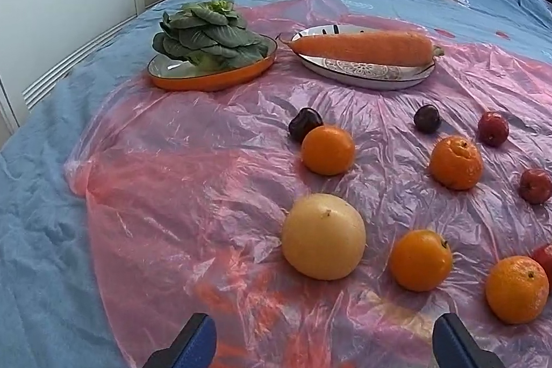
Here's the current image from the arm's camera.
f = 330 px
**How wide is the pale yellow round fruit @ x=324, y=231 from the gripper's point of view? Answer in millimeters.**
~49 millimetres.

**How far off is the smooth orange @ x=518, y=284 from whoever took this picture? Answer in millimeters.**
~173 millimetres.

